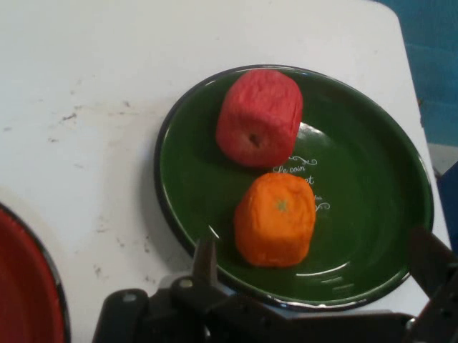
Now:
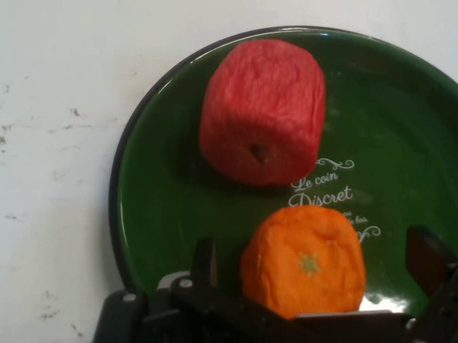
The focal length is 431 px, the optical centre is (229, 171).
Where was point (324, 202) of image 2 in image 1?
hidden
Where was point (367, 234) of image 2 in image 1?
[321, 207]
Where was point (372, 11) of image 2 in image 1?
[341, 65]
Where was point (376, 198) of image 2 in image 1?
[329, 186]
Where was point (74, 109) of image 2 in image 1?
[127, 102]
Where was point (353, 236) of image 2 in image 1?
[311, 193]
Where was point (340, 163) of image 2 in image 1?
[308, 161]
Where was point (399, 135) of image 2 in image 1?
[350, 147]
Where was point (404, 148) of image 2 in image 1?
[352, 157]
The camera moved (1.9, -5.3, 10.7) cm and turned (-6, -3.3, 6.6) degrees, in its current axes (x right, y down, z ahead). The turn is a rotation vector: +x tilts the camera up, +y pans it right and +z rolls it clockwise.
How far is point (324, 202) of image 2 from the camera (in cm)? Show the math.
Match in image 1: hidden, so can't triangulate
Estimated depth ≈ 25.4 cm
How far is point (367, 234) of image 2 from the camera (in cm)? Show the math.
Match in image 1: (321, 207)
Lens distortion: small
Without the rotation = (321, 207) rotated by (6, 3.3, -6.6) degrees = (348, 150)
Shift in y = 150 - 234 = -84 px
Pixels from centre = 150 - 171 = -21 px
Depth = (focal length · move down - pixels from centre · move ahead) / shift = (431 · (-5.3) - (-21) · 10.7) / (-84) = (-2284.3 - (-224.7)) / (-84) = -2059.6 / (-84) = 24.5 cm
